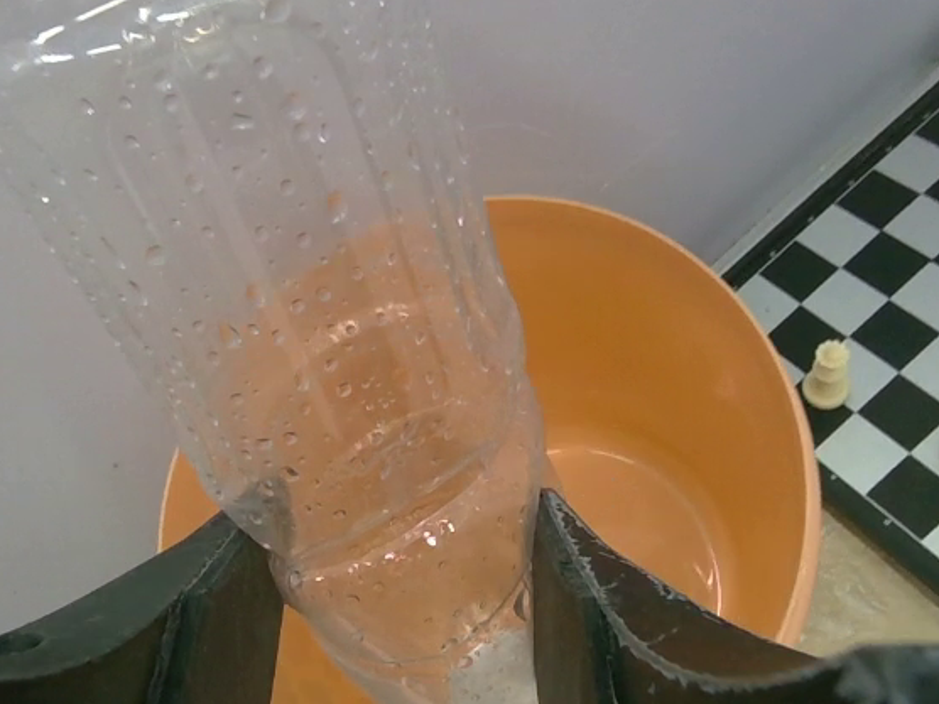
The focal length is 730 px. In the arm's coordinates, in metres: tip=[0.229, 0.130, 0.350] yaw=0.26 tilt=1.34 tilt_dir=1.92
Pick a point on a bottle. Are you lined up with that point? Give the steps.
Bottle: pixel (213, 120)
Spot straight below the gripper: (408, 498)
Error right in the image ≈ 0.008 m (measured in the arm's xy plane; from this camera angle, the point appears left of the landing spot)
Error up in the image ≈ 0.019 m
Image right, in the arm's axes = (cos(yaw), sin(yaw)) = (cos(0.26), sin(0.26)) = (0.966, 0.257)
Image up, in the arm's axes = (-sin(yaw), cos(yaw)) = (-0.257, 0.966)
Move = error right × image right + error up × image up = 0.008 × (0.966, 0.257) + 0.019 × (-0.257, 0.966) = (0.003, 0.020) m
Target = tip + move = (0.229, 0.130) + (0.003, 0.020) = (0.232, 0.150) m
Distance to move = √(0.003² + 0.020²) = 0.02022 m
Lined up (within 0.02 m)? 0.02022 ≥ 0.02, so no
